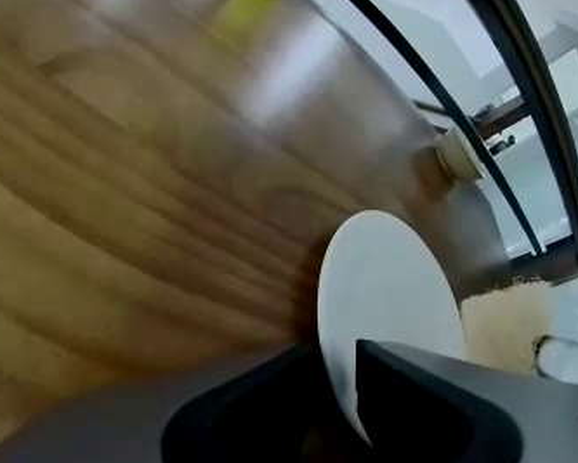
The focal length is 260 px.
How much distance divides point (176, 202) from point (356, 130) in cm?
18.4

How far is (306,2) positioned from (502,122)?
2452mm

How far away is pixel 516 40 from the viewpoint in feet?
1.068

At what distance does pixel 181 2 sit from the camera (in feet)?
0.486

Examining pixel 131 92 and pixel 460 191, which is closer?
pixel 131 92

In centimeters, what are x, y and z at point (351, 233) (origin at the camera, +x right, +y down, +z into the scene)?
(3.5, 0.1, 14.6)

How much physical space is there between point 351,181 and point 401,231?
0.052m

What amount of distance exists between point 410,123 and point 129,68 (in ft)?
1.273

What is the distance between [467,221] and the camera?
36.8 cm

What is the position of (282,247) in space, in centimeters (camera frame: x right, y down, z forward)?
(-0.3, 0.7, 12.6)

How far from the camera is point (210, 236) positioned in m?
0.106

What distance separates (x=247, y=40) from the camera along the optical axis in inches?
7.01

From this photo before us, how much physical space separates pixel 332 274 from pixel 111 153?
10.9 cm

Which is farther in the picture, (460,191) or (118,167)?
(460,191)

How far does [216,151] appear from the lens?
0.404 ft

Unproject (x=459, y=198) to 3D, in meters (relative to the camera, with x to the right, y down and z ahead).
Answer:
(0.285, -0.054, 0.383)

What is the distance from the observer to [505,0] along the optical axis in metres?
0.279

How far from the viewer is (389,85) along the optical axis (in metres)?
0.386

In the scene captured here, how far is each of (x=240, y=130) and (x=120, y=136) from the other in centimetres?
6.1

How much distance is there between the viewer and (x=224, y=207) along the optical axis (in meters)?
0.115

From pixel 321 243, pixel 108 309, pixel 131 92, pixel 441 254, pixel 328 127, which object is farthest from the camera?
pixel 441 254

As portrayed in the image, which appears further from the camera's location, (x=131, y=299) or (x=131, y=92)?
(x=131, y=92)

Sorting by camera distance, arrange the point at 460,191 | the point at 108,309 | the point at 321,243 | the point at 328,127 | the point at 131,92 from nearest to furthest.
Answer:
the point at 108,309, the point at 131,92, the point at 321,243, the point at 328,127, the point at 460,191
